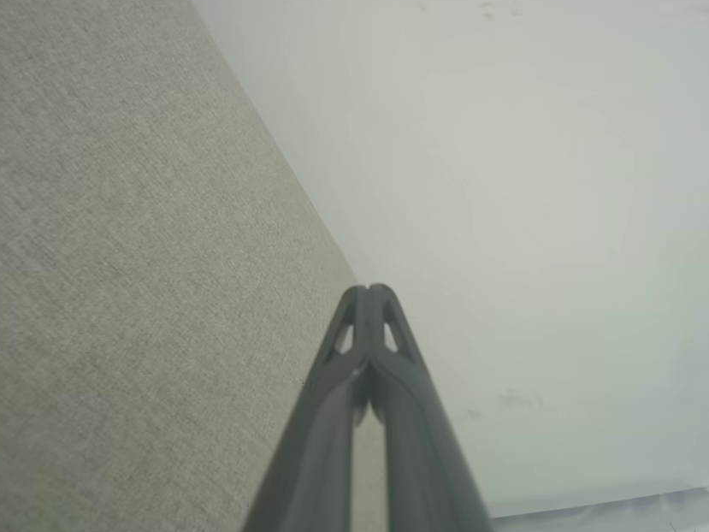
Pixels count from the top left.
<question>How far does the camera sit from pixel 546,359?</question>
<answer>77.6cm.</answer>
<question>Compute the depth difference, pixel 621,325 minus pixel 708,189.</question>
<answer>15.2cm.</answer>
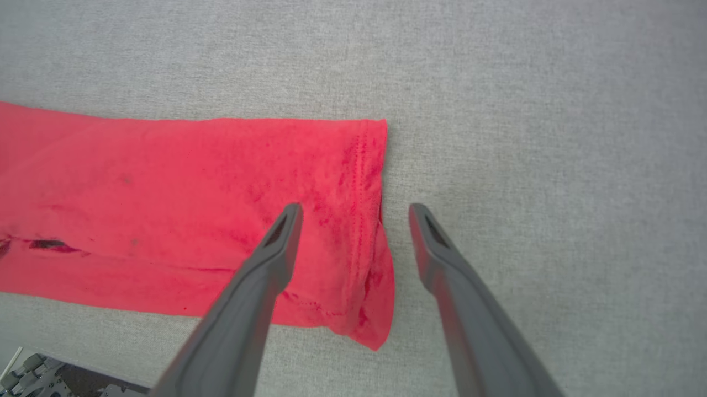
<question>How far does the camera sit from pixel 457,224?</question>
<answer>16.7cm.</answer>
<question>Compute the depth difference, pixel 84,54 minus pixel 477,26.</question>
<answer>3.3cm.</answer>
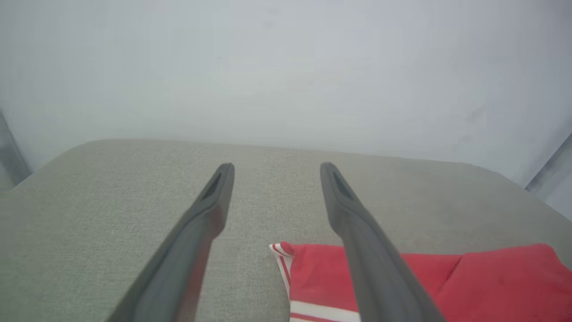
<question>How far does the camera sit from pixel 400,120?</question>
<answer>69.8cm.</answer>
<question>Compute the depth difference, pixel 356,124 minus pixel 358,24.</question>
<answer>14.3cm.</answer>
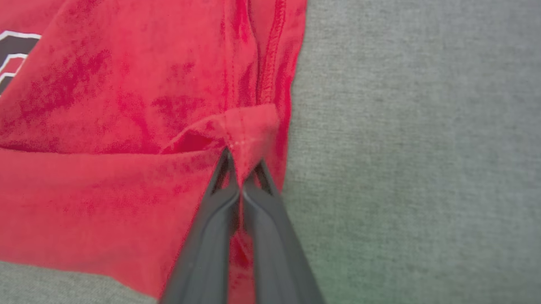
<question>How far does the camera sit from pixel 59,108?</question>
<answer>12.7cm.</answer>
